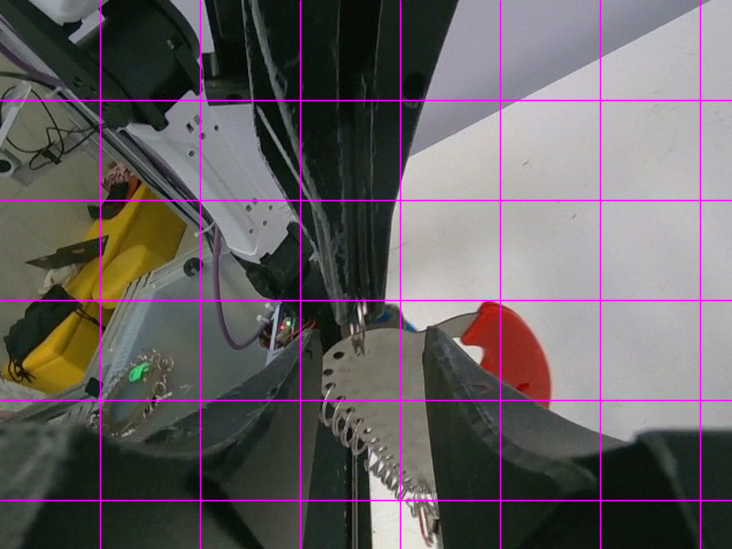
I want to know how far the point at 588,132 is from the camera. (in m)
0.620 m.
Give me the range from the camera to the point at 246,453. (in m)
0.064 m from the camera.
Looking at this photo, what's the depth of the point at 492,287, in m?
Looks like 0.536 m.
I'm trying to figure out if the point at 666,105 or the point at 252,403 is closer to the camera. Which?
It's the point at 252,403.
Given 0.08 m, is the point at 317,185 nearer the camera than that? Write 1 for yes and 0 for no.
0
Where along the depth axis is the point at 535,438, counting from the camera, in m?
It's 0.069 m away.
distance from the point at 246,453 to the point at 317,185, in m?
That's roughly 0.093 m.
